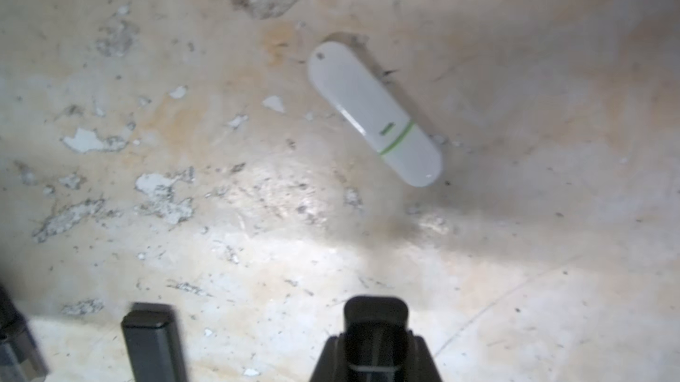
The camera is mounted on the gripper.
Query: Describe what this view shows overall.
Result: A white, rounded stick-shaped object that looks like a USB drive lies on a worn, pale surface. Black parts, probably belonging to the gripper, come in from the bottom edge, with more dark objects at the lower left. The light is uneven, with a bright patch on the surface and softer shadows around it.
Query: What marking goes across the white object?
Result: A thin green band runs across it near one end, with a small green mark beside it.
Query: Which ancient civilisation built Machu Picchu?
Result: The Inca
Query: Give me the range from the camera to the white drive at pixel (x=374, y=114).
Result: About 0.115 m.
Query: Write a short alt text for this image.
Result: A small white stick-like device on a stained, mottled surface, seen from above with black hardware at the bottom of the frame.
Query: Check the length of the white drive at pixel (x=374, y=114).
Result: About 0.063 m.
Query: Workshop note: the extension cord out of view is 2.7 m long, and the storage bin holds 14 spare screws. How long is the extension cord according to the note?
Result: 2.7 m
